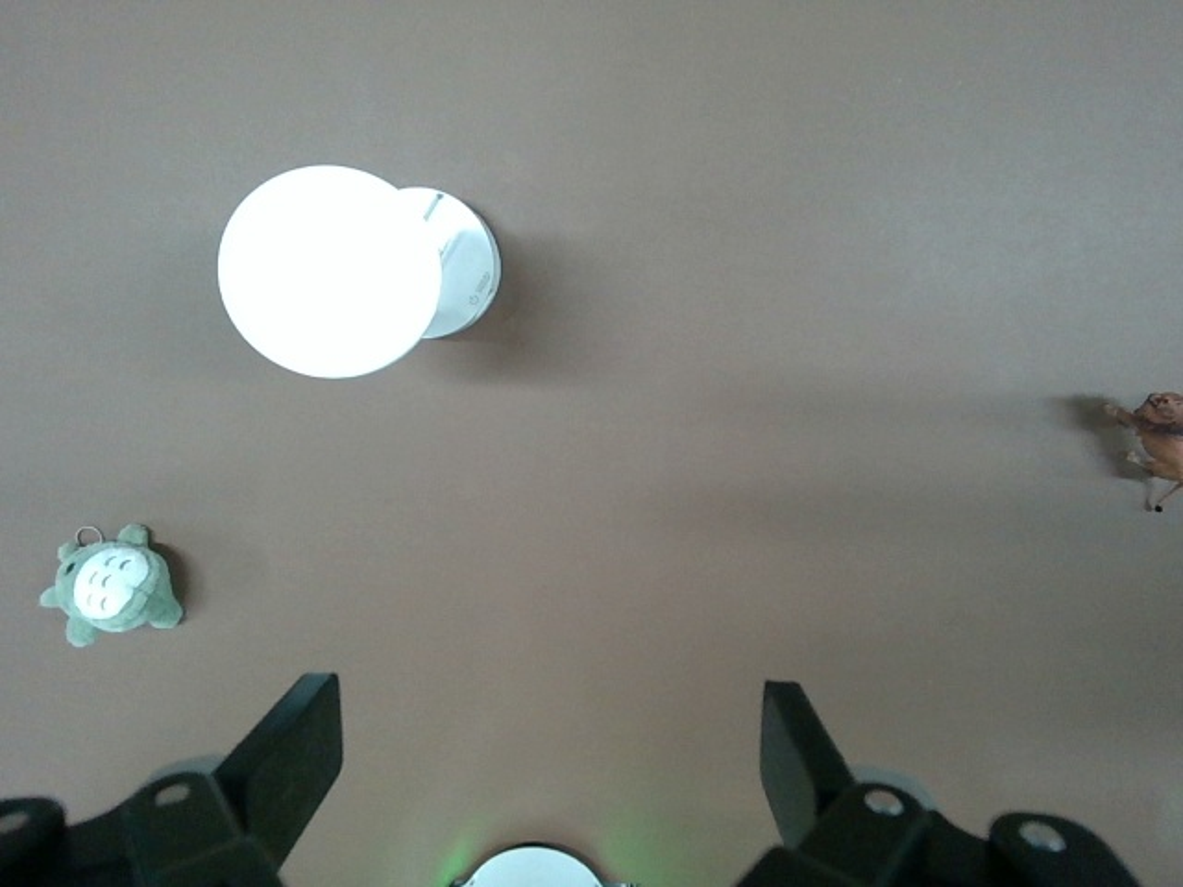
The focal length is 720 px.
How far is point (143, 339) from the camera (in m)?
0.607
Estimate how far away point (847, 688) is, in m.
0.663
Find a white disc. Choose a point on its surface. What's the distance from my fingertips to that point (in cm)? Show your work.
Where the fingertips would meet: at (552, 722), depth: about 16.4 cm
White disc: at (326, 263), depth: about 36.6 cm
Ahead = object depth - fingertip depth = 36.6 - 16.4 = 20.2 cm
Right of the fingertips: about -12.9 cm
Down from the fingertips: about -15.9 cm
Total distance = sqrt(ahead^2 + right^2 + down^2) = sqrt(20.2^2 + (-12.9)^2 + (-15.9)^2) = 28.8 cm
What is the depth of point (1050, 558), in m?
0.641
